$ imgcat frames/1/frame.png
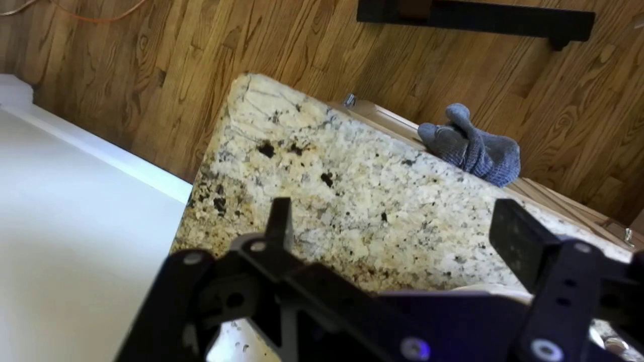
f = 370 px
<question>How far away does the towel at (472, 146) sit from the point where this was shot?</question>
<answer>20 inches.</answer>
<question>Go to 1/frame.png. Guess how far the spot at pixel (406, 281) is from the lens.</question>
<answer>Approximately 17 inches.</answer>
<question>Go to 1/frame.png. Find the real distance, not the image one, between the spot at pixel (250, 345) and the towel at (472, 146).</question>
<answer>About 16 inches apart.</answer>
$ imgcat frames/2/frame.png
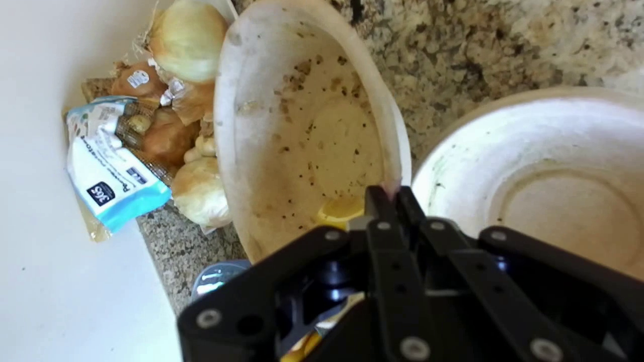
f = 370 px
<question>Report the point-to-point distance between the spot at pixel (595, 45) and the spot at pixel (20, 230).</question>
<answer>That's roughly 24 inches.</answer>
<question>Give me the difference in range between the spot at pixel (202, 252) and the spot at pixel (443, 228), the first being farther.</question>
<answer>Close to 18 inches.</answer>
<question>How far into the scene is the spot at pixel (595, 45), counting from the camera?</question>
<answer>Estimated at 9 inches.</answer>
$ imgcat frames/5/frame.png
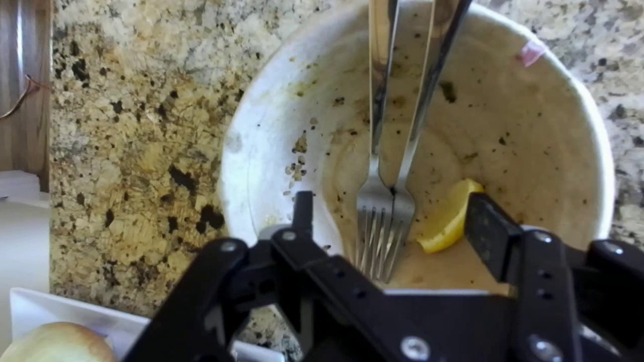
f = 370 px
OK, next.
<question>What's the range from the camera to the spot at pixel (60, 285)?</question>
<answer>About 15 inches.</answer>
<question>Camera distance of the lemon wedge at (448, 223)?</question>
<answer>I'd estimate 9 inches.</answer>
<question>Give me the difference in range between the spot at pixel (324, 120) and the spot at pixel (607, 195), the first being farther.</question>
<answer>Something like 3 inches.</answer>
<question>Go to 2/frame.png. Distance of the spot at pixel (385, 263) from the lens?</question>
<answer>The depth is 4 inches.</answer>
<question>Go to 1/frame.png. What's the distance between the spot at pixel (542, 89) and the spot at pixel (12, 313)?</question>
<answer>Just about 61 inches.</answer>
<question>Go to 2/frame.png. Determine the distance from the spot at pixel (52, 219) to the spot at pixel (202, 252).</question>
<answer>approx 8 inches</answer>
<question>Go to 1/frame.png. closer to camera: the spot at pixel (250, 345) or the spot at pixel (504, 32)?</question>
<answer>The spot at pixel (250, 345) sits closer.</answer>
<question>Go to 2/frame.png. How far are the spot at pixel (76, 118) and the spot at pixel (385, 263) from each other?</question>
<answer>Roughly 20 inches in a straight line.</answer>
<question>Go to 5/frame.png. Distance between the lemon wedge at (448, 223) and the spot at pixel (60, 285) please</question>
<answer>Close to 15 inches.</answer>
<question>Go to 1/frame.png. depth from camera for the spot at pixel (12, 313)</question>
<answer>Roughly 32 inches from the viewpoint.</answer>
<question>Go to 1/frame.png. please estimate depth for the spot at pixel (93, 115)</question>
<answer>It's about 62 inches away.</answer>
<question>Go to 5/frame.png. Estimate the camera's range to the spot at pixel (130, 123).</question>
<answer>Maybe 13 inches.</answer>
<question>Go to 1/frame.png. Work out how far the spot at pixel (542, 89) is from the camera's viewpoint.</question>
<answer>About 47 inches from the camera.</answer>
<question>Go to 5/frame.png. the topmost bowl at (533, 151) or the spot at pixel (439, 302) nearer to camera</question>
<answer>It looks like the spot at pixel (439, 302) is nearer.</answer>
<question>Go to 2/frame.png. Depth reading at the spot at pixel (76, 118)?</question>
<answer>I'd say 19 inches.</answer>
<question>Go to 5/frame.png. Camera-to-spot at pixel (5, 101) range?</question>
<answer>About 65 inches from the camera.</answer>
